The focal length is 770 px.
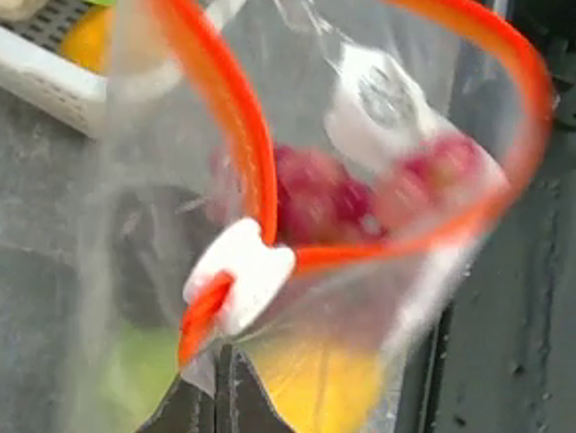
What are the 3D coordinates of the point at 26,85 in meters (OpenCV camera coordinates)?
(-0.151, -0.075, 0.438)

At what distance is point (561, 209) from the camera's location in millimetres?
517

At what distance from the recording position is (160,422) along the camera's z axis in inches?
4.15

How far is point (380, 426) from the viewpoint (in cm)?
42.3

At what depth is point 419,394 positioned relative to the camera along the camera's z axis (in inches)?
17.32

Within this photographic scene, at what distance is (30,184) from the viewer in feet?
1.47

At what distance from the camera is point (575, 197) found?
1.721 ft

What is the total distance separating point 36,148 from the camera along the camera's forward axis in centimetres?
46.1

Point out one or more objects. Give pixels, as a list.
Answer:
- white slider (242, 278)

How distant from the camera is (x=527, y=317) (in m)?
0.47
